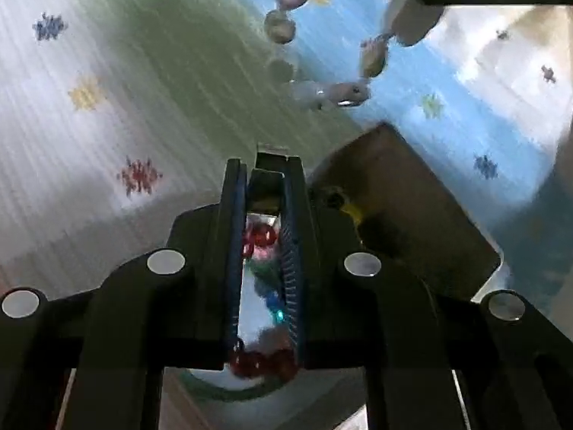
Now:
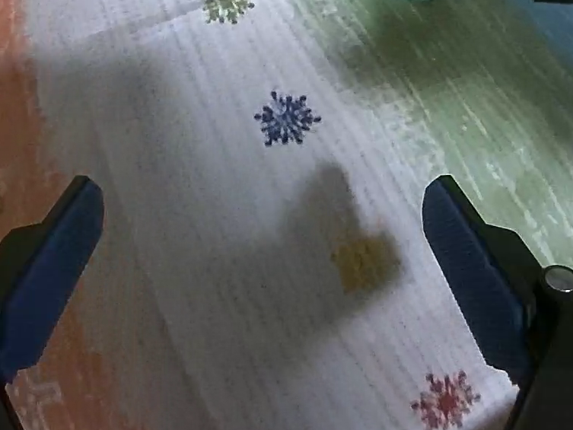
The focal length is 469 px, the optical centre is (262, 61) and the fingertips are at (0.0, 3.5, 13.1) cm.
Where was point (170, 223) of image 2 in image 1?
out of view
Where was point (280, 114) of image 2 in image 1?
[46, 25]
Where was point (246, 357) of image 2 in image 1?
[21, 150]
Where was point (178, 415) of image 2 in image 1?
out of view
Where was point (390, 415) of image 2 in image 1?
[103, 182]
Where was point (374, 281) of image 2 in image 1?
[92, 106]
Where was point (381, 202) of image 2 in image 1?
[99, 68]
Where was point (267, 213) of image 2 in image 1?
[35, 74]
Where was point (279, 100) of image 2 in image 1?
[46, 18]
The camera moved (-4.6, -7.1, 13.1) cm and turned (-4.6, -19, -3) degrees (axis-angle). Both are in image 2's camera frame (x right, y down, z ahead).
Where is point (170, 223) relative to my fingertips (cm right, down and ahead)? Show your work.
In image 1: out of view, so can't triangulate
Depth by eye: about 15.0 cm
Right of the camera: about -3.1 cm
Down from the camera: about 5.5 cm
From the fingertips = (right, down, depth) - fingertips = (-3.1, 5.5, 15.0) - (0.0, 3.5, 13.1) = (-3.1, 2.0, 1.9) cm
Would closing now pinch that exact spot? no
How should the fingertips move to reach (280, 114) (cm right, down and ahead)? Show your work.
In image 1: (46, 25)
Lens distortion: large, but it mostly cancels out here
Without the rotation = (46, 25) rotated by (4.6, 19, 3) degrees = (217, -15)
Disparity in y = -15 - 114 = -129 px
Pixels from centre = -15 - 61 = -76 px
Depth = (focal length * move down - pixels from centre * move ahead) / disparity = (469 * (-7.1) - (-76) * 13.1) / (-129) = (-3329.9 - (-995.6)) / (-129) = -2334.3 / (-129) = 18.1 cm
Right of the camera = (x - centre x) * depth / focal length = (280 - 262) * 18.1 / 469 = 0.7 cm
Down from the camera = (y - centre y) * depth / focal length = (114 - 61) * 18.1 / 469 = 2.0 cm
From the fingertips = (right, down, depth) - fingertips = (0.7, 2.0, 18.1) - (0.0, 3.5, 13.1) = (0.7, -1.5, 5.0) cm
Would closing now pinch that exact spot? no
